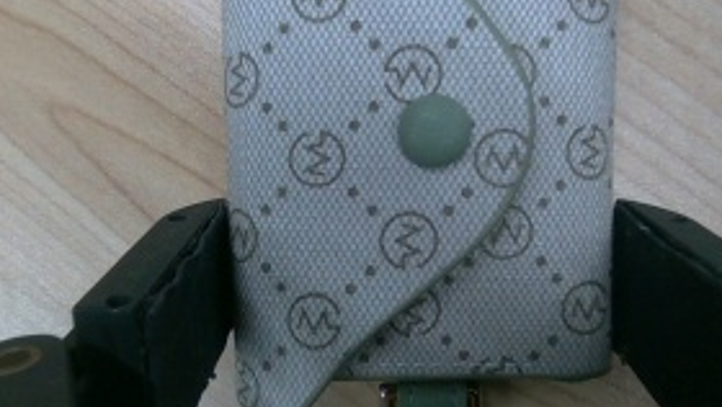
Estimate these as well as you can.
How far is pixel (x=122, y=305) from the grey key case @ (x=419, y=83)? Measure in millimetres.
44
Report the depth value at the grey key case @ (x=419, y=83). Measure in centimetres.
7.1
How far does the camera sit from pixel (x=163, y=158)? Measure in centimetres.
11.1
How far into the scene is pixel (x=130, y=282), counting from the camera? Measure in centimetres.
6.6
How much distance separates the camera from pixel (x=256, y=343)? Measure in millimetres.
79
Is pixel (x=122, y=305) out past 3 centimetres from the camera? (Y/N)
Y
